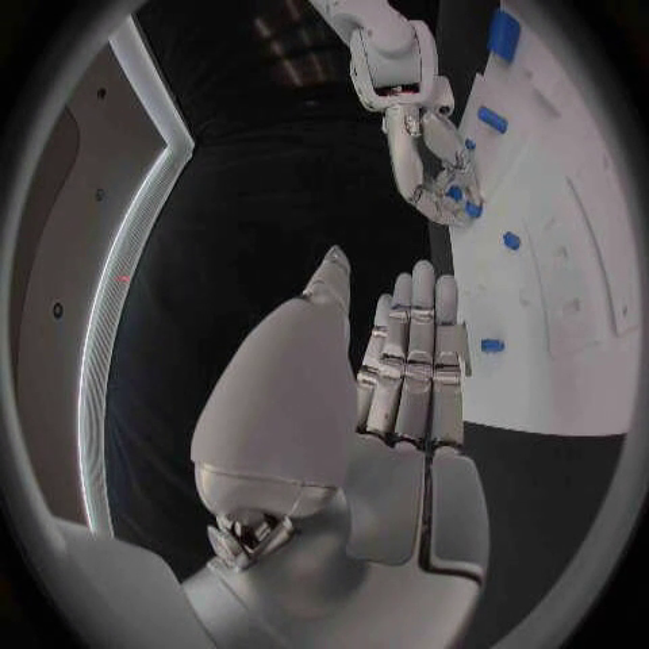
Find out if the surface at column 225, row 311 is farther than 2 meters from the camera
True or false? False
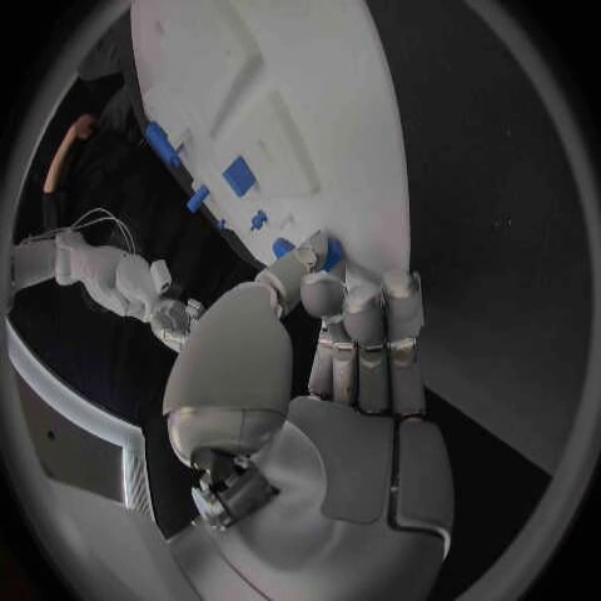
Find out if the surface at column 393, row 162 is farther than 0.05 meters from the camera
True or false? True
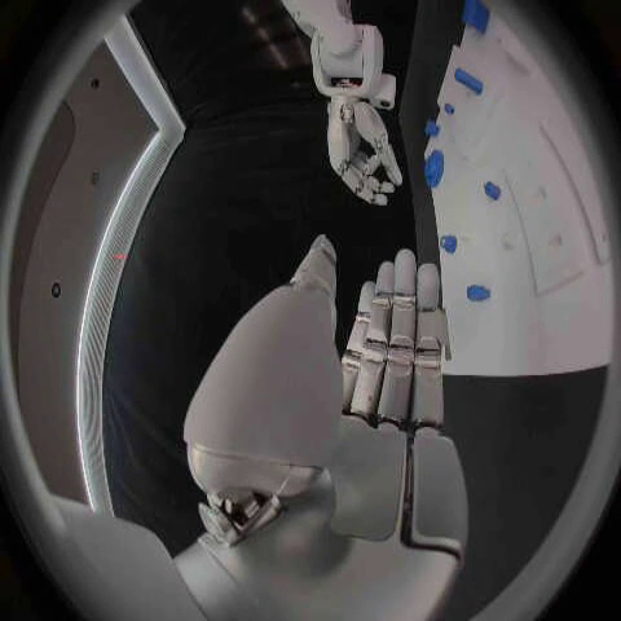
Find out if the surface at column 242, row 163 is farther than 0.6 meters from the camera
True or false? True
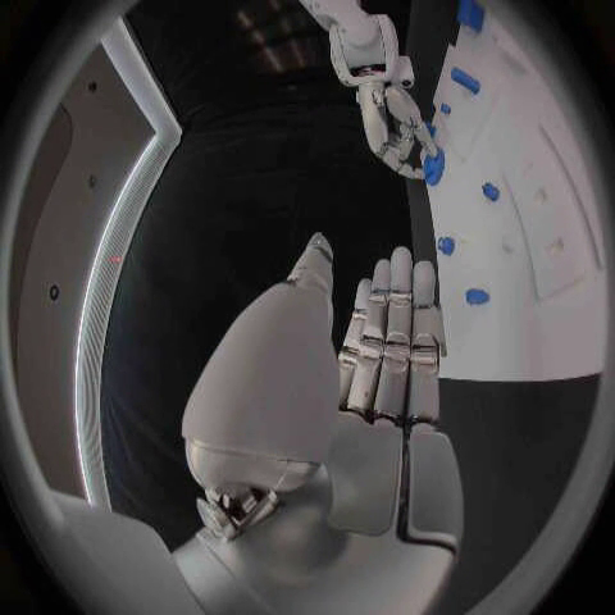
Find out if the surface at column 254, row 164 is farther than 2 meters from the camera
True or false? False
